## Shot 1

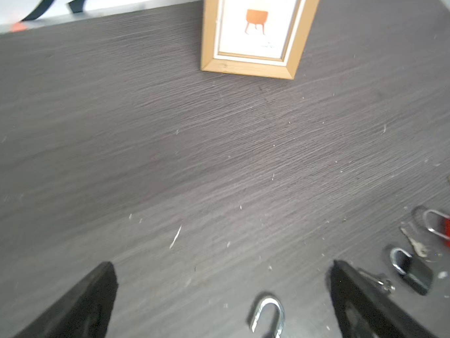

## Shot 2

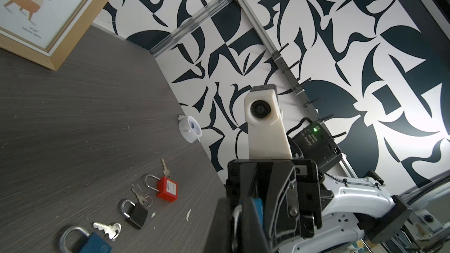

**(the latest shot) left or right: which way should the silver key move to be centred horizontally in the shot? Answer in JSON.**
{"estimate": "right"}

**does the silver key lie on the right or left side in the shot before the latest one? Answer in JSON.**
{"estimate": "right"}

